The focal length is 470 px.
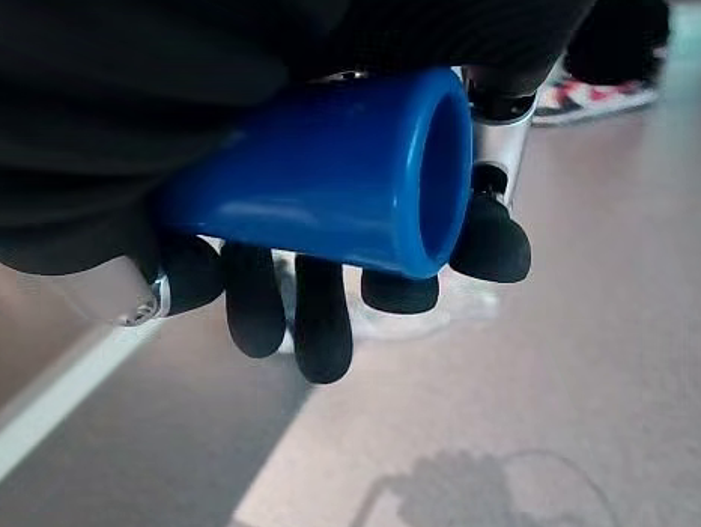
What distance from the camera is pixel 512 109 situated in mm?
121

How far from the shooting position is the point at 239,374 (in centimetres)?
58.6

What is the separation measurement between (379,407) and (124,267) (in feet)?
1.554

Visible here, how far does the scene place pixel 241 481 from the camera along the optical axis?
47.0cm

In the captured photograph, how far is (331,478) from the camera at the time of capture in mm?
467

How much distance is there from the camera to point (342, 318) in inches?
5.05

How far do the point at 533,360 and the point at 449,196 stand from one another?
49.8 centimetres

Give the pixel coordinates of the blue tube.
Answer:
(322, 175)

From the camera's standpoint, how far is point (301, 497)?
0.453 metres

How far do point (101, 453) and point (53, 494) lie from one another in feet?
0.193

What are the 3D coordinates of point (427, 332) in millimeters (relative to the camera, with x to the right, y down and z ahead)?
(100, 89, 610)

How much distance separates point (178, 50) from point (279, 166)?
28 millimetres

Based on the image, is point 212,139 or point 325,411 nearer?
point 212,139

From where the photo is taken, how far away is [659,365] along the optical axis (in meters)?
0.542

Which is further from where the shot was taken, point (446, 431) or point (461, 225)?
point (446, 431)

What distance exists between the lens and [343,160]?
80 mm

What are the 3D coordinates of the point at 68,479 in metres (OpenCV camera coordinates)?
(-0.306, 0.234, 0.483)
